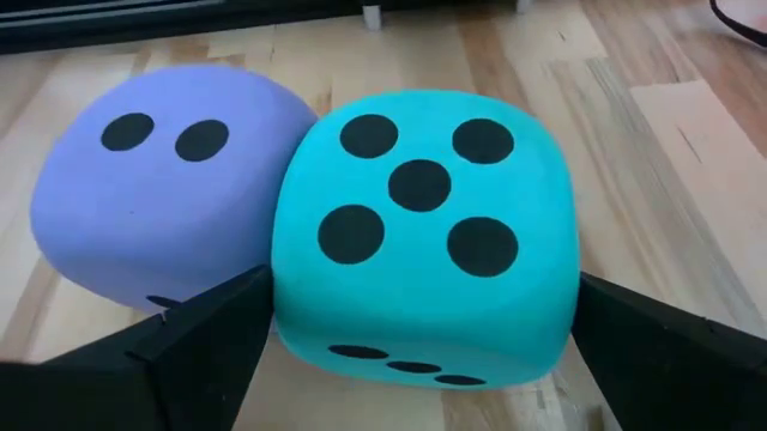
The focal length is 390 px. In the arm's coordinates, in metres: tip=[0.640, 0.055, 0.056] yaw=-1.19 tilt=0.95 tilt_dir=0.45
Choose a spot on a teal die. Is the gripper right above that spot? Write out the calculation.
Teal die: pixel (420, 240)
Where the gripper would land: (420, 282)
Gap right in the image: about 0.001 m
Gap up in the image: about 0.002 m
Image right, in the arm's axes = (cos(yaw), sin(yaw)) = (cos(-1.19), sin(-1.19)) = (0.372, -0.928)
Image up, in the arm's axes = (-sin(yaw), cos(yaw)) = (0.928, 0.372)
Move = gap right * image right + gap up * image up = 0.001 * (0.372, -0.928) + 0.002 * (0.928, 0.372) = (0.002, 0.000) m
Target = tip + move = (0.640, 0.055) + (0.002, 0.000) = (0.642, 0.055) m
Length of the move = sqrt(0.002^2 + 0.000^2) = 0.002 m
Lined up (within 0.02 m)? 0.002 < 0.02, so yes
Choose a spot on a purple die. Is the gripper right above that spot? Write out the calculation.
Purple die: pixel (144, 190)
Where the gripper would land: (420, 282)
Gap right in the image: about -0.078 m
Gap up in the image: about 0.023 m
Image right, in the arm's axes = (cos(yaw), sin(yaw)) = (cos(-1.19), sin(-1.19)) = (0.372, -0.928)
Image up, in the arm's axes = (-sin(yaw), cos(yaw)) = (0.928, 0.372)
Move = gap right * image right + gap up * image up = -0.078 * (0.372, -0.928) + 0.023 * (0.928, 0.372) = (-0.008, 0.081) m
Target = tip + move = (0.640, 0.055) + (-0.008, 0.081) = (0.632, 0.136) m
Length of the move = sqrt((-0.008)^2 + 0.081^2) = 0.081 m
Lined up (within 0.02 m)? 0.081 >= 0.02, so no
